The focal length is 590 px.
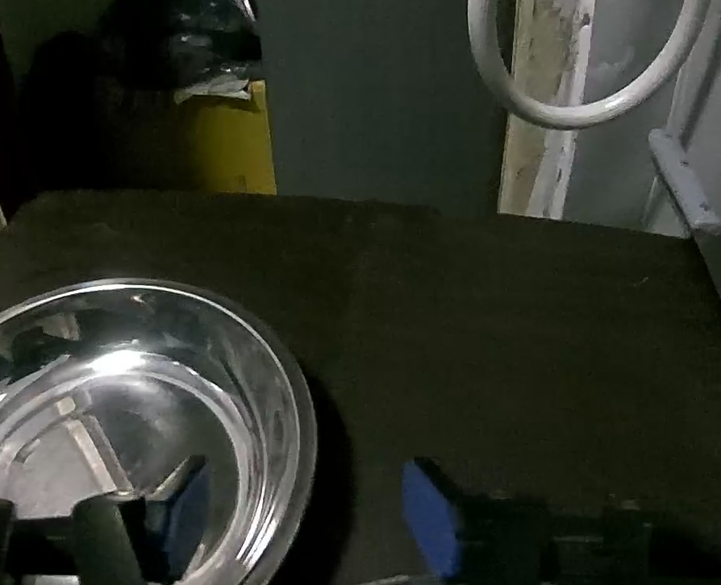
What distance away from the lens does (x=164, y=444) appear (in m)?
0.203

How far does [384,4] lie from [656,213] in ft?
1.750

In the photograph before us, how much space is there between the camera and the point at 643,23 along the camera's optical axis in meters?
0.444

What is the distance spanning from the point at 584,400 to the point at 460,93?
2.586 feet

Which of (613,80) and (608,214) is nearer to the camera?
(613,80)

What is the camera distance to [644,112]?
48.1cm

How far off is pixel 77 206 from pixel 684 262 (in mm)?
349

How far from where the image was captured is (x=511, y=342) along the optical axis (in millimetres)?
248

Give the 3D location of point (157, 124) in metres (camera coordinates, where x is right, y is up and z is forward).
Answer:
(-0.542, 0.463, 1.516)

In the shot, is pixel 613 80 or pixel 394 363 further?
pixel 613 80

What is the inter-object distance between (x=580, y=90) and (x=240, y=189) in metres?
1.252

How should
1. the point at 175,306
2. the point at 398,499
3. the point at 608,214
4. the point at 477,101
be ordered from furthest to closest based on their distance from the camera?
the point at 477,101, the point at 608,214, the point at 175,306, the point at 398,499

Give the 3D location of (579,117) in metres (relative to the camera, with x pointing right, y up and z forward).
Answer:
(0.173, 0.137, 0.433)

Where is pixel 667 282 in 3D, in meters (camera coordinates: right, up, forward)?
(0.158, 0.007, 0.278)

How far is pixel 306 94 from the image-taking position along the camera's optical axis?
963 millimetres

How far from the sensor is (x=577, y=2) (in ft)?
1.543

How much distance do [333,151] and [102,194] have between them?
71.8 cm

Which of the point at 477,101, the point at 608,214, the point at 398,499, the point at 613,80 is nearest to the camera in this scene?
the point at 398,499

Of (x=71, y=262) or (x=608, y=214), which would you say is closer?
(x=71, y=262)

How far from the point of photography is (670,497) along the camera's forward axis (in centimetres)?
19.0

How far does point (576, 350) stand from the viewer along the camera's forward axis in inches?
9.63

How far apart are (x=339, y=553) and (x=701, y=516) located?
5.21 inches

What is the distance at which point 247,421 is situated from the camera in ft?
0.660
